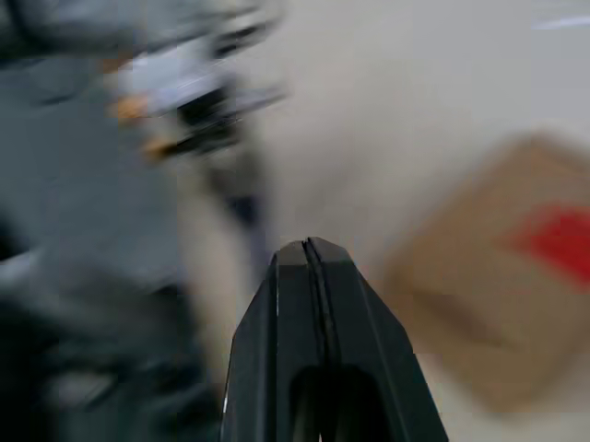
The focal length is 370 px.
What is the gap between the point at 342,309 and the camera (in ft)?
0.211

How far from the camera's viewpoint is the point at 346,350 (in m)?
0.058

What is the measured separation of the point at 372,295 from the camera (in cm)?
7.0

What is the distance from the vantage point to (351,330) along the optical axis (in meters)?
0.061

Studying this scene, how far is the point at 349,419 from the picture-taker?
0.059m

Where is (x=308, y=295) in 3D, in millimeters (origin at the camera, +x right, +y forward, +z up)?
(4, 68, -14)

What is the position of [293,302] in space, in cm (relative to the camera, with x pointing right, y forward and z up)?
(0.1, 6.6, -1.5)

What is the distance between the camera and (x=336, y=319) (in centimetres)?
6.2

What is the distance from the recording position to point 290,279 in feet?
0.236

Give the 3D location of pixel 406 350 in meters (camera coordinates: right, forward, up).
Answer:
(0.020, 0.062, -0.022)

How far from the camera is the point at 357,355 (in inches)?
2.29

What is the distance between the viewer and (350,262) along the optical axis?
7.6cm
